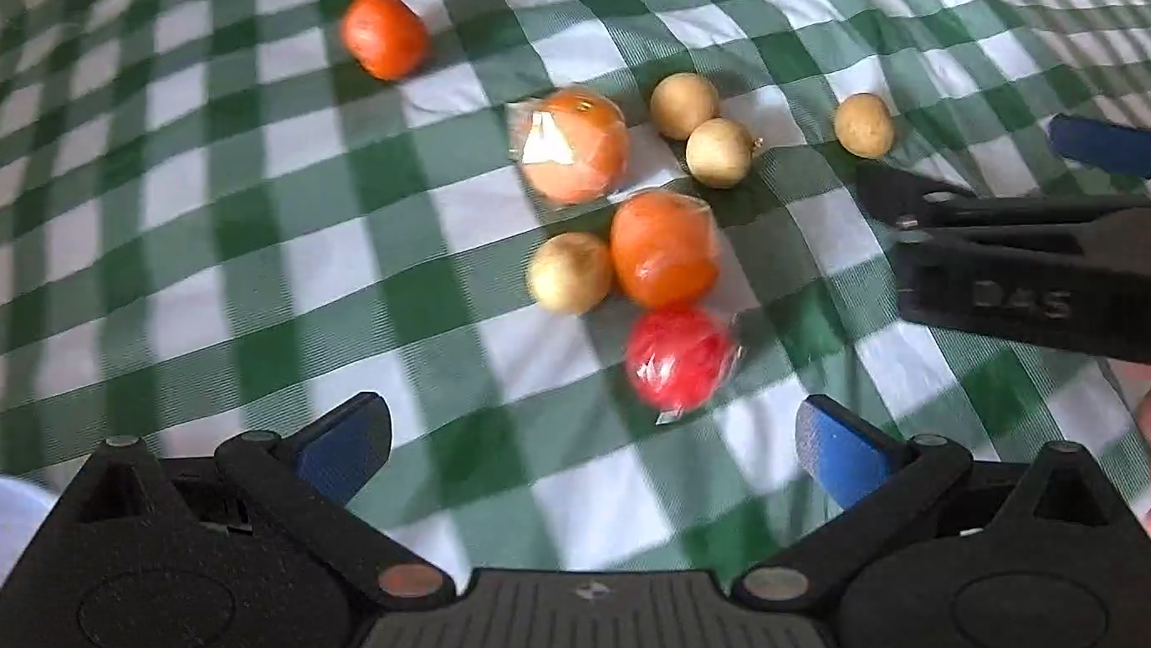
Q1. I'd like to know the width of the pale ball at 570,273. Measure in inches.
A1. Best guess: 1.0 inches.

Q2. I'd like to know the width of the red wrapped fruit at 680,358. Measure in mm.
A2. Just about 32 millimeters.

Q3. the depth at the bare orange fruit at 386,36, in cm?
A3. 22.4 centimeters or so.

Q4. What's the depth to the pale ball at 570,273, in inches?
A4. 7.4 inches or so.

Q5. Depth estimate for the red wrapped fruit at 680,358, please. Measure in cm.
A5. Estimated at 17.3 centimeters.

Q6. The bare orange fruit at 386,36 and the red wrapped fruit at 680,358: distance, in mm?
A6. 163 millimeters

